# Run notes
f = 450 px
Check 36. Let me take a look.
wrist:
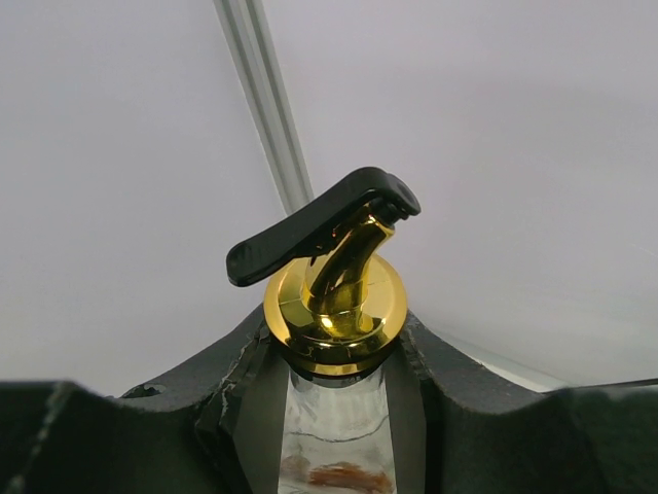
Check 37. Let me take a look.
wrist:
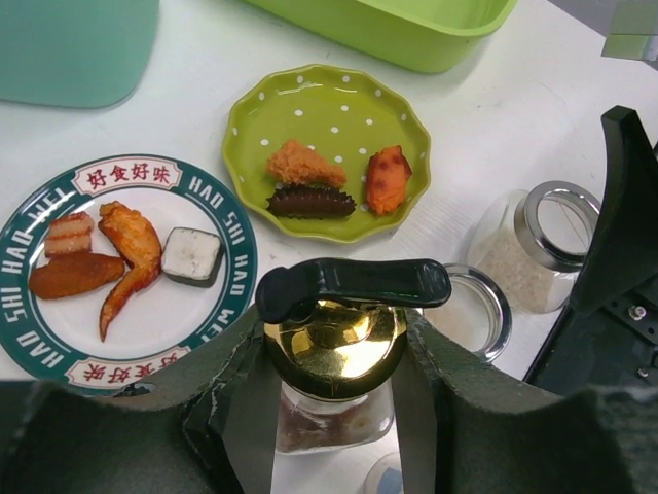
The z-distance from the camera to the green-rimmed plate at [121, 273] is 36.1 cm.
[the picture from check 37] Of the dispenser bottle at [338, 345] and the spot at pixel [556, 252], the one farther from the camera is the spot at pixel [556, 252].
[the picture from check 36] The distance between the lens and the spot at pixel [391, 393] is 12.1 cm.
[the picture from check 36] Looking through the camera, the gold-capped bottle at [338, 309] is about 10.4 cm away.
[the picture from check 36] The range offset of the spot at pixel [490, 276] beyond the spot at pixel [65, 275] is 16.5 cm.
